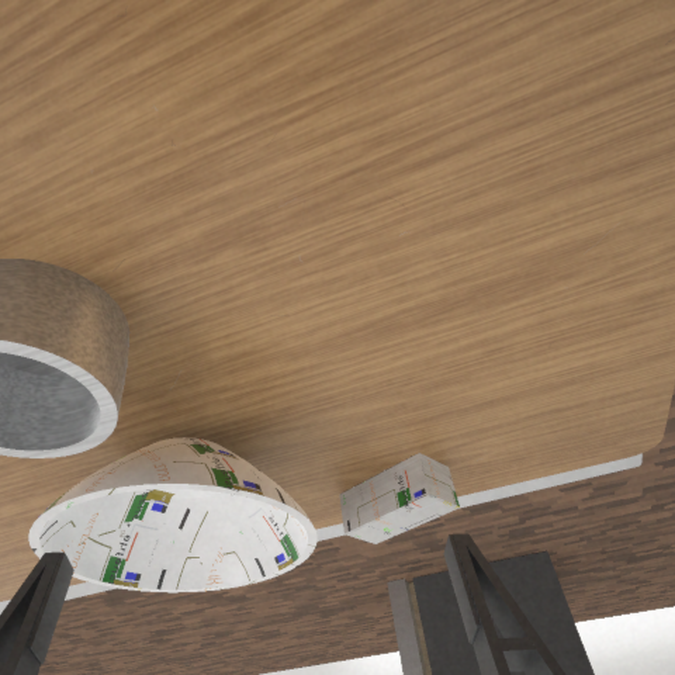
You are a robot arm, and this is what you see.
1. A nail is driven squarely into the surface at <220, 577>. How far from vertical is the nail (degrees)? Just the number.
62
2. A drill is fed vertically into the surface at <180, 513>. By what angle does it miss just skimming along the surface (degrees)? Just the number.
47
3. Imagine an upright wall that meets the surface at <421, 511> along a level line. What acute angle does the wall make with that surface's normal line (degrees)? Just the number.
0
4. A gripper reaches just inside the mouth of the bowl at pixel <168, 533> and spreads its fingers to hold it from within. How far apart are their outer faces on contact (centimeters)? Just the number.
10.8
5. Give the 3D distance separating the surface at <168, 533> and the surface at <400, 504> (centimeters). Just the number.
11.4
